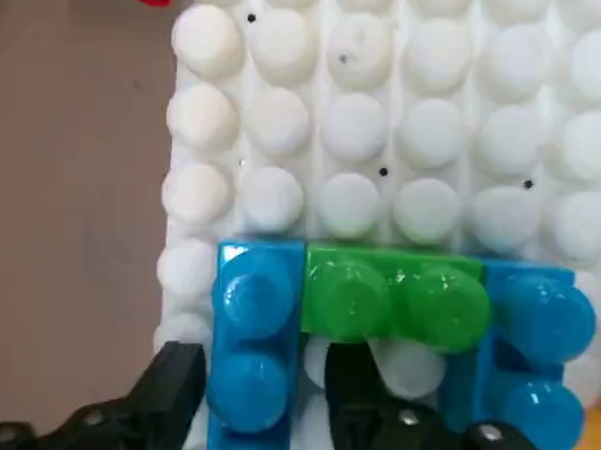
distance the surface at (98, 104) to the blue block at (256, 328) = 5.8 inches
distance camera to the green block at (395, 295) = 5.5 inches
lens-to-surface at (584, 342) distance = 5.1 inches
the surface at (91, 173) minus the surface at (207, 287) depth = 1.4 inches
